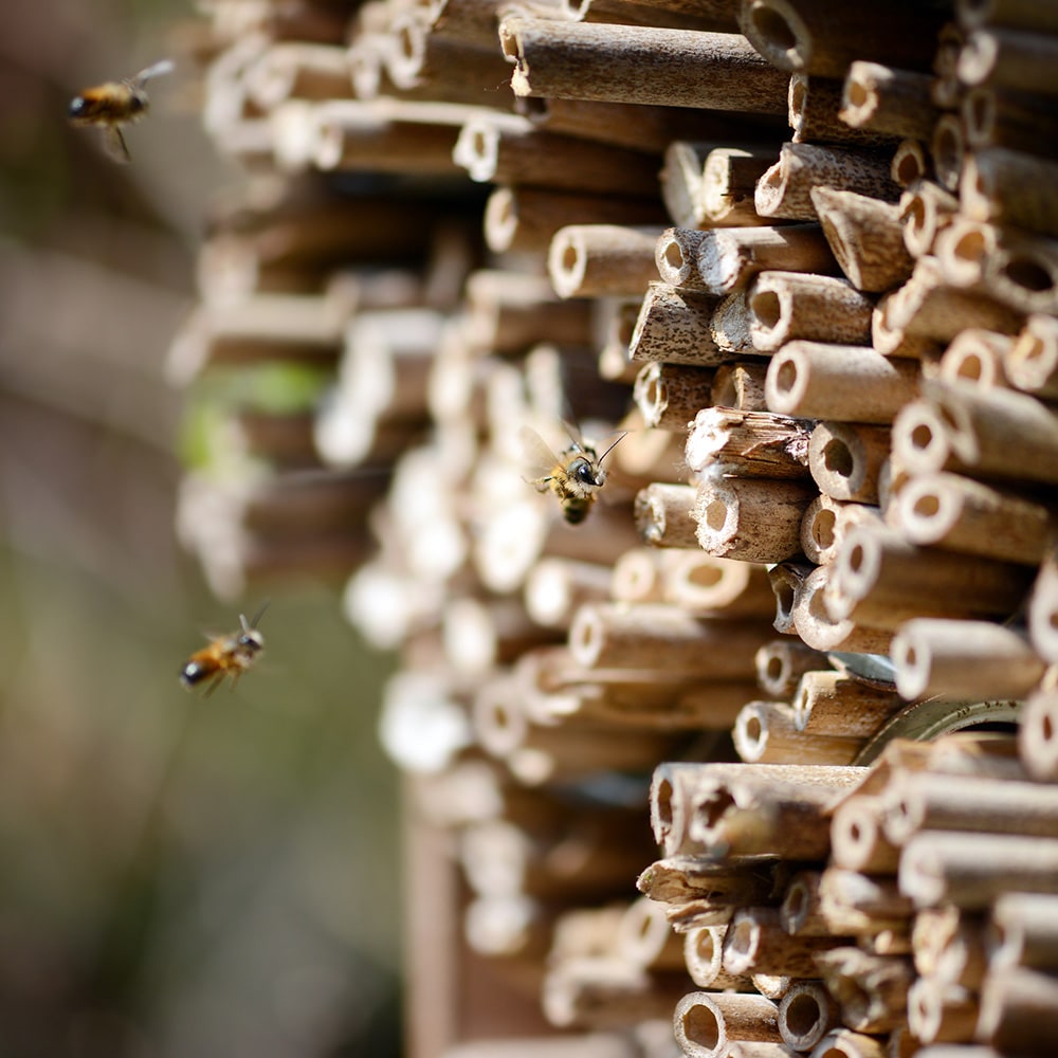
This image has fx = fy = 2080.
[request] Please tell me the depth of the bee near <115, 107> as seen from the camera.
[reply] approx. 25.1 cm
